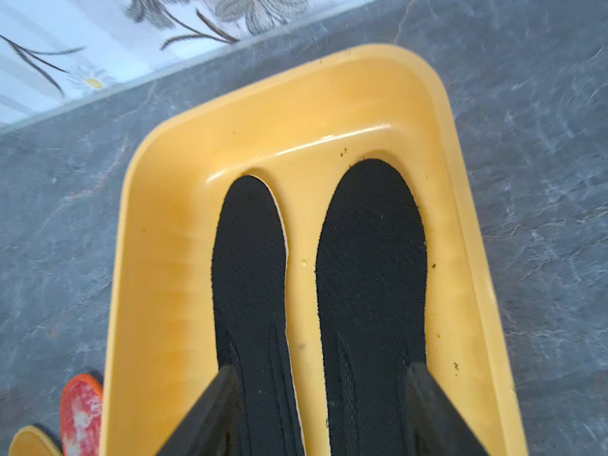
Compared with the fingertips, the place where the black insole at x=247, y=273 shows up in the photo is higher.
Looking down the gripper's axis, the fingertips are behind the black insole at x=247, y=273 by 15.4 centimetres.
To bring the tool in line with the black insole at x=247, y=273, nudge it left.
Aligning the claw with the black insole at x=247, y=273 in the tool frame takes 5.7 centimetres to the left and 8.4 centimetres down.
